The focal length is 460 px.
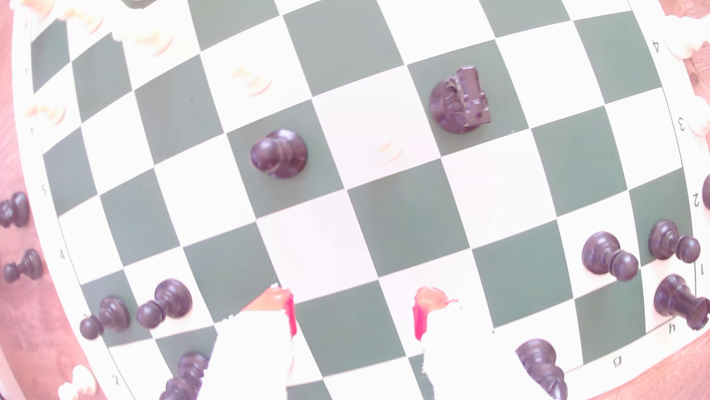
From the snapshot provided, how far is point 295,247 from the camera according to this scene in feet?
0.58

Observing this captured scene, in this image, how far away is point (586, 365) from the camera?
18.0 centimetres

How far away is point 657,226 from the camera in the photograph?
0.543 feet

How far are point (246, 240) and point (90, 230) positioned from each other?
8.7 cm

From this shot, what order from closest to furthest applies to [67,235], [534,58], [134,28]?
[134,28], [534,58], [67,235]

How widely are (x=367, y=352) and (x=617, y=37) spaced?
174 millimetres

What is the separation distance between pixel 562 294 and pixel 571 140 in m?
0.06

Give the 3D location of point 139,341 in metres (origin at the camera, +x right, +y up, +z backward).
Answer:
(-0.115, -0.065, -0.188)

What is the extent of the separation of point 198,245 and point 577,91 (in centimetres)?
16.9

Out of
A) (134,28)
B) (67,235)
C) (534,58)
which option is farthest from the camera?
(67,235)

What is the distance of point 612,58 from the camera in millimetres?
159

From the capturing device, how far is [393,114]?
0.550 feet

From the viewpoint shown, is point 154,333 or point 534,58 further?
point 154,333

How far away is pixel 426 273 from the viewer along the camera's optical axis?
0.578ft

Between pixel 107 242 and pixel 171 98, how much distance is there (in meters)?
0.08

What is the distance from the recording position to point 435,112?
0.534ft

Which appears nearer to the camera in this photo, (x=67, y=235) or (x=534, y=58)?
(x=534, y=58)

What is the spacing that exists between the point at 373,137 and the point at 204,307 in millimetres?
102

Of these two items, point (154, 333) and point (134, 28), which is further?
point (154, 333)

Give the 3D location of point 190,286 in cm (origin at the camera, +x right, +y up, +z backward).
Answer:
(-7.9, -3.4, -18.2)

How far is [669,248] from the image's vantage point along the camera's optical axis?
0.16 metres

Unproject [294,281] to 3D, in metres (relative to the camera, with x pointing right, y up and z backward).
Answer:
(-0.031, -0.029, -0.179)

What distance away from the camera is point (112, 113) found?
0.565 ft
